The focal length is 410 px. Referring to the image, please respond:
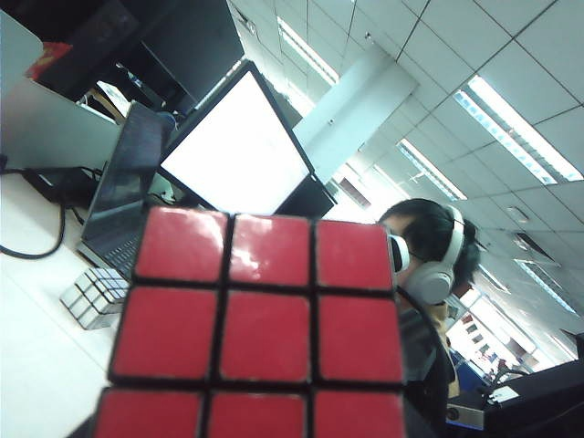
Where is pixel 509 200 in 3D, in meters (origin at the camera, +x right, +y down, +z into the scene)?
(2.187, -0.206, 4.338)

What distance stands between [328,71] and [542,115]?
2.73 metres

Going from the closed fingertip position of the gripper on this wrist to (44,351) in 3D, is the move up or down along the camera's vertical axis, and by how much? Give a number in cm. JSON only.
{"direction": "down", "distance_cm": 10.4}

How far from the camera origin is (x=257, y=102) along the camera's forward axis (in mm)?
1158

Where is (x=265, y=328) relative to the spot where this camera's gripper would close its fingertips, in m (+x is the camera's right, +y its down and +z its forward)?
(0.002, -0.016, -0.013)

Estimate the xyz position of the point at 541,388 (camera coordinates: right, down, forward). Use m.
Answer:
(0.204, 0.142, 0.351)

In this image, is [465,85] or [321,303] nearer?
[321,303]

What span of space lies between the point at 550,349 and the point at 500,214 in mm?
2393

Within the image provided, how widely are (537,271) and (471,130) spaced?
234.9 cm

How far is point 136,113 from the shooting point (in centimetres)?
69.6

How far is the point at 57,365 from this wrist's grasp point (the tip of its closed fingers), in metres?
0.45

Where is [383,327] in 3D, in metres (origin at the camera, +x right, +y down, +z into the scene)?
(0.017, 0.022, 0.085)

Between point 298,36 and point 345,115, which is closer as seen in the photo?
point 345,115

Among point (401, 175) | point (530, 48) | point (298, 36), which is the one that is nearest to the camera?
point (530, 48)

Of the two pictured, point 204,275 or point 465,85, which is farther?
point 465,85

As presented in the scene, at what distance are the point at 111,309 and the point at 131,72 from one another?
0.71m

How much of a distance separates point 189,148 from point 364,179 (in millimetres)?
5579

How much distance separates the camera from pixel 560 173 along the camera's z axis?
3393 millimetres

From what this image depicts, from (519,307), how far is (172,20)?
261.07 inches

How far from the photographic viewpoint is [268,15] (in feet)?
17.15

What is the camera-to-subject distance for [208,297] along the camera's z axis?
83 millimetres

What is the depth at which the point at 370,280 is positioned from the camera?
0.09 metres

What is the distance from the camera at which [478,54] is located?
306.0 cm

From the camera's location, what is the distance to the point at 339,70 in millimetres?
4919

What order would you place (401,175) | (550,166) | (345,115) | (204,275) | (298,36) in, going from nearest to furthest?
(204,275) → (550,166) → (345,115) → (298,36) → (401,175)

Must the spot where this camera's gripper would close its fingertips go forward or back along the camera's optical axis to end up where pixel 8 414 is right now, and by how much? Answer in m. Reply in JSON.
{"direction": "forward", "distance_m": 0.258}

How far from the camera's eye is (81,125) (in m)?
0.80
